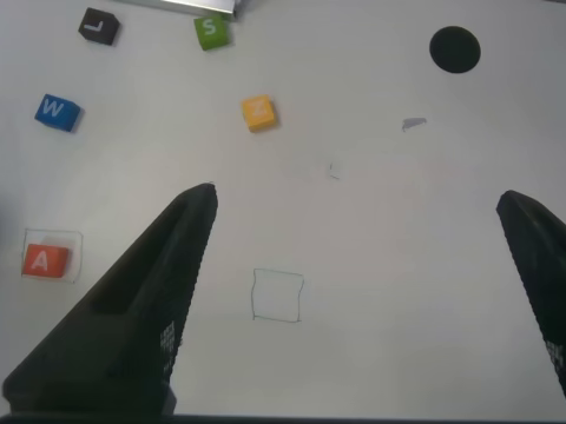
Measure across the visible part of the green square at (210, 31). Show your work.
Physical span: about 3.3 cm
Edge pixels: (197, 35), (227, 28)
Apparent span = sqrt((227 - 197)^2 + (35 - 28)^2) = 31 px
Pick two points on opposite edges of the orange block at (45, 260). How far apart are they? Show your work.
Physical span: about 2.8 cm
Edge pixels: (44, 275), (47, 246)
Apparent span = sqrt((47 - 44)^2 + (275 - 246)^2) = 29 px
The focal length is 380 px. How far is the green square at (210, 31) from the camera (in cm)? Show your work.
Distance from the camera = focal length * physical span / apparent span = 380 * 3.3 / 31 = 40.5 cm
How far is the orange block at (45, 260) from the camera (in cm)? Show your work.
Distance from the camera = focal length * physical span / apparent span = 380 * 2.8 / 29 = 36.7 cm
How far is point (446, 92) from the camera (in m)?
0.425
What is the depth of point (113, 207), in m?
0.389
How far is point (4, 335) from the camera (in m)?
0.364
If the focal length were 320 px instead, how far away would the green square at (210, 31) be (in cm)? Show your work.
Distance from the camera = focal length * physical span / apparent span = 320 * 3.3 / 31 = 34.1 cm
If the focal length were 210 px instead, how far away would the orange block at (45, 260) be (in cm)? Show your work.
Distance from the camera = focal length * physical span / apparent span = 210 * 2.8 / 29 = 20.3 cm
